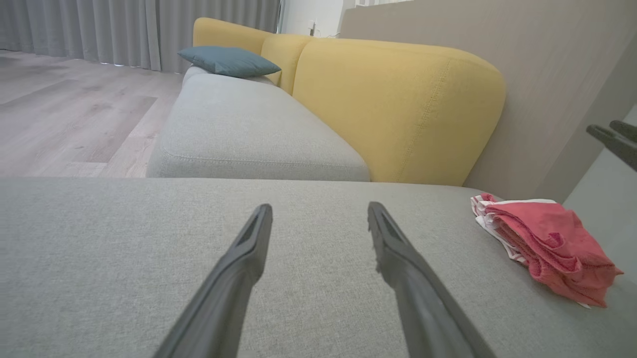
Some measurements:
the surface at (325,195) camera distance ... 40.3 cm
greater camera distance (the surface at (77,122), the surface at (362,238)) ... the surface at (77,122)
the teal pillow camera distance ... 145.2 cm
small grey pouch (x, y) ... small grey pouch not visible
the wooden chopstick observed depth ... not visible
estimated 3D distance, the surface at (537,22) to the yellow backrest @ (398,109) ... 45.0 cm
